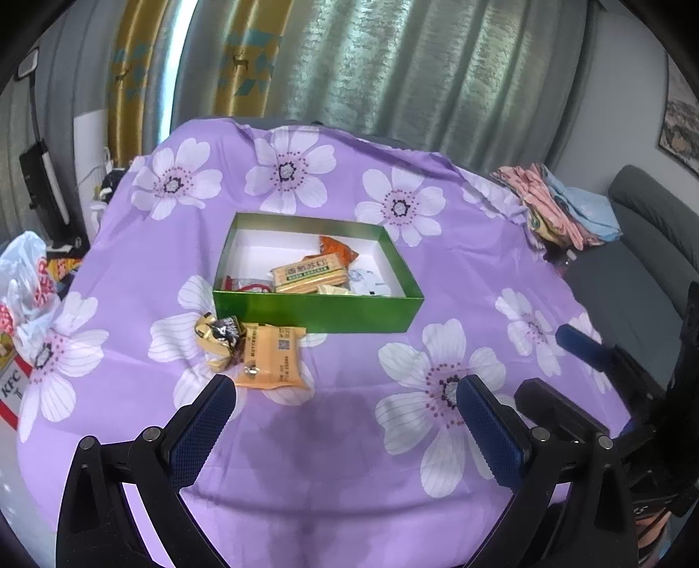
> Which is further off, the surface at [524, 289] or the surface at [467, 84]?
the surface at [467, 84]
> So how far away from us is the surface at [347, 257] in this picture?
around 0.439 m
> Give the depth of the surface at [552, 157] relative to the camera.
around 1.014 m
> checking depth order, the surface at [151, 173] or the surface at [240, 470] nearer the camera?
the surface at [240, 470]
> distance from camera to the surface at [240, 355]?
around 0.293 m
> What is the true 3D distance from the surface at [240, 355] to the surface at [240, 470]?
around 0.134 m
